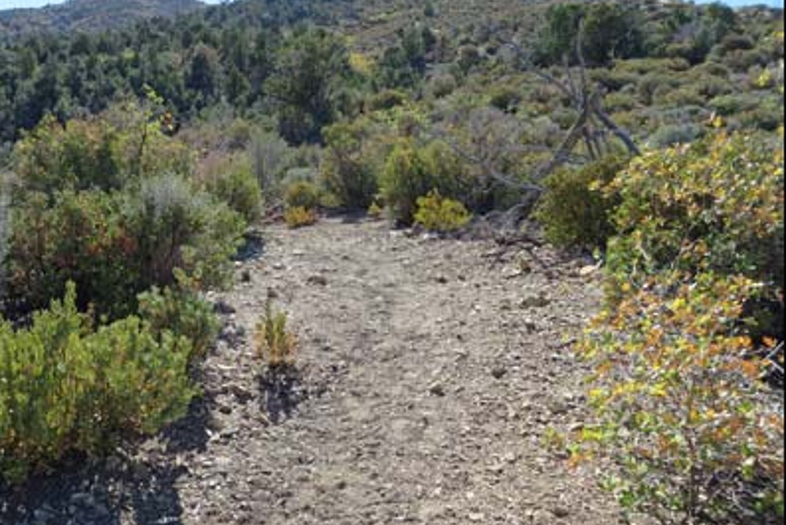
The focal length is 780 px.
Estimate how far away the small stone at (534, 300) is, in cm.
665.2
